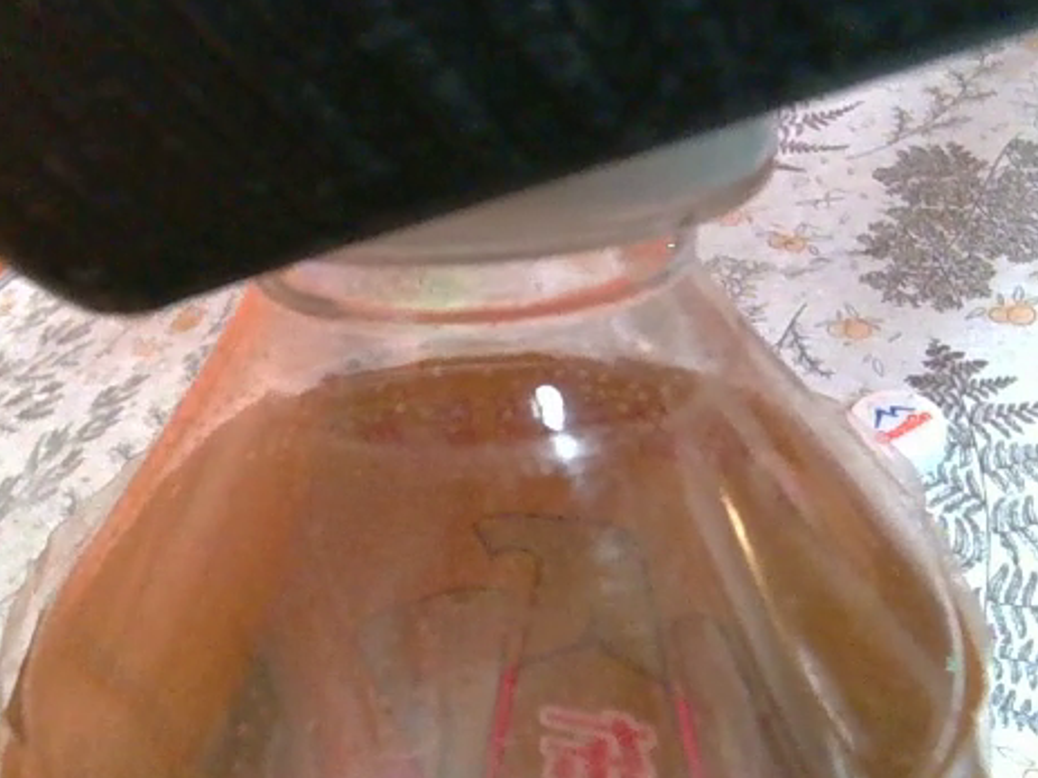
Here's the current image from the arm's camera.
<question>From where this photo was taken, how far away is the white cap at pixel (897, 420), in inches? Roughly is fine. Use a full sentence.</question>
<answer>The white cap at pixel (897, 420) has a depth from the camera of 12 in.</answer>
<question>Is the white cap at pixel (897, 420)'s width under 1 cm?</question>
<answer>no</answer>
